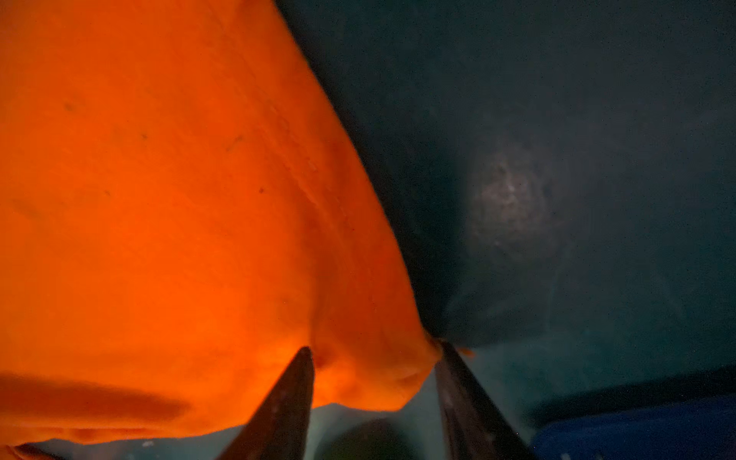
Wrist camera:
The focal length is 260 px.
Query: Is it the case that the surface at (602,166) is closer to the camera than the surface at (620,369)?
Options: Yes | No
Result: Yes
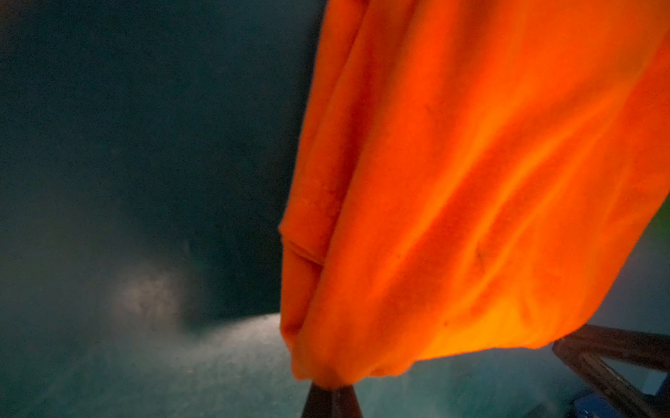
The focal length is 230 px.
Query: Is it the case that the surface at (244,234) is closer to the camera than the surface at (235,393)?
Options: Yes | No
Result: Yes
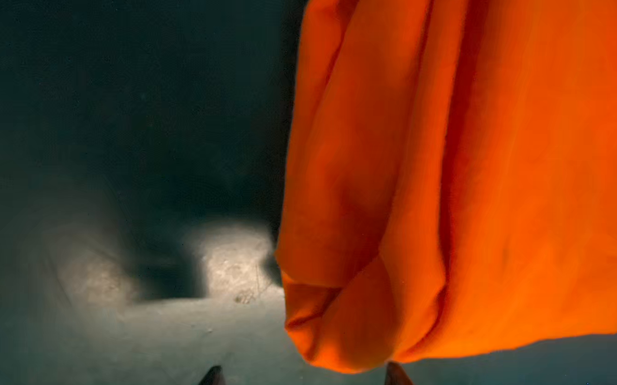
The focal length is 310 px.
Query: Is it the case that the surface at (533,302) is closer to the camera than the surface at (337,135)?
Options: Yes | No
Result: No
